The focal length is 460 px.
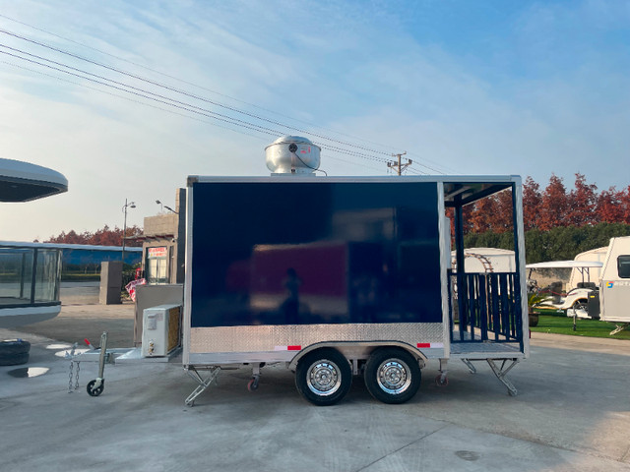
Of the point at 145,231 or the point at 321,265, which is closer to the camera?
the point at 321,265

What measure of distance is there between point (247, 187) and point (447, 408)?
427 cm

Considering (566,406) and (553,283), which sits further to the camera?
(553,283)

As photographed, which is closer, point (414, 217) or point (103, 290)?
point (414, 217)

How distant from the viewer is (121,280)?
2769 centimetres

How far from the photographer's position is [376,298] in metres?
6.50

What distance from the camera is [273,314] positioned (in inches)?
252

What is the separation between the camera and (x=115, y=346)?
1155 cm

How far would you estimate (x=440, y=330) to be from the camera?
655 cm

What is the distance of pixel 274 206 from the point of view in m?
6.58

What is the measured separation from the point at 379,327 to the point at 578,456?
8.88 ft

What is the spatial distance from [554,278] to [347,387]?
90.1ft

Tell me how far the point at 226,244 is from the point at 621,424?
5718mm

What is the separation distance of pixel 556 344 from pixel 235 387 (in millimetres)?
9190

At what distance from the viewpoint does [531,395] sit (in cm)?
721

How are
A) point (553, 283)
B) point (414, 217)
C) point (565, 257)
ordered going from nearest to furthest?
point (414, 217)
point (553, 283)
point (565, 257)

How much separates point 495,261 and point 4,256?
884 inches

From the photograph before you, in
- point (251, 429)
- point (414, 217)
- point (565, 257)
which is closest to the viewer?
point (251, 429)

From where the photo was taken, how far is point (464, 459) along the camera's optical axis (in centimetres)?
473

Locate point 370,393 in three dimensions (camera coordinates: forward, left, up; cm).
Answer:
(693, -84, -240)

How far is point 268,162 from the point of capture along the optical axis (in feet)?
26.3

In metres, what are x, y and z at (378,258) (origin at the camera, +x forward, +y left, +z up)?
(6.57, -0.91, -0.32)

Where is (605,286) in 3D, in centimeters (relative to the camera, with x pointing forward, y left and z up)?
(1328, -847, -148)
